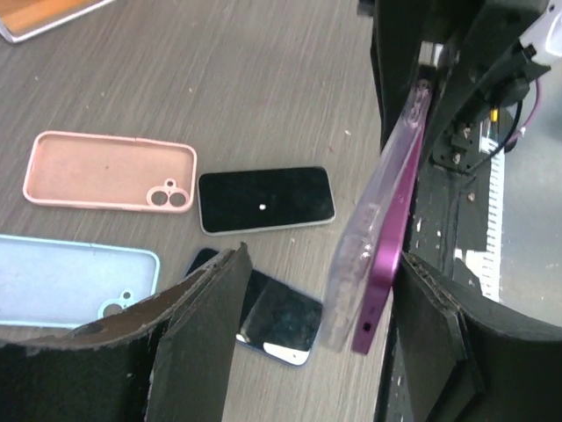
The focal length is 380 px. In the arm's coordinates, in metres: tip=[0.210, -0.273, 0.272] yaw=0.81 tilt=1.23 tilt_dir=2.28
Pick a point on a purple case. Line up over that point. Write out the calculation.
Purple case: pixel (383, 272)
Spot straight below the gripper: (259, 314)
Offset right in the image ≈ 0.015 m
Offset up in the image ≈ -0.010 m, ignoring height (the point only appears above the landing spot because of the viewpoint)
Image right, in the arm's axes = (cos(yaw), sin(yaw)) = (cos(0.81), sin(0.81)) = (0.689, 0.724)
Image up, in the arm's axes = (-sin(yaw), cos(yaw)) = (-0.724, 0.689)
Move = offset right * image right + offset up * image up = 0.015 * (0.689, 0.724) + (-0.010) * (-0.724, 0.689) = (0.018, 0.004) m
Goal = tip + move = (0.210, -0.273) + (0.018, 0.004) = (0.228, -0.269) m
Distance to move = sqrt(0.018^2 + 0.004^2) = 0.018 m
Already lined up (within 0.02 m)? 0.018 < 0.02, so yes
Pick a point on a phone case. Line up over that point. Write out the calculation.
Phone case: pixel (101, 171)
Spot straight below the gripper: (259, 314)
Offset right in the image ≈ -0.166 m
Offset up in the image ≈ 0.136 m
Image right, in the arm's axes = (cos(yaw), sin(yaw)) = (cos(0.81), sin(0.81)) = (0.689, 0.724)
Image up, in the arm's axes = (-sin(yaw), cos(yaw)) = (-0.724, 0.689)
Move = offset right * image right + offset up * image up = -0.166 * (0.689, 0.724) + 0.136 * (-0.724, 0.689) = (-0.213, -0.026) m
Goal = tip + move = (0.210, -0.273) + (-0.213, -0.026) = (-0.003, -0.299) m
Distance to move = sqrt((-0.213)^2 + (-0.026)^2) = 0.215 m
Already lined up (within 0.02 m)? 0.215 >= 0.02, so no
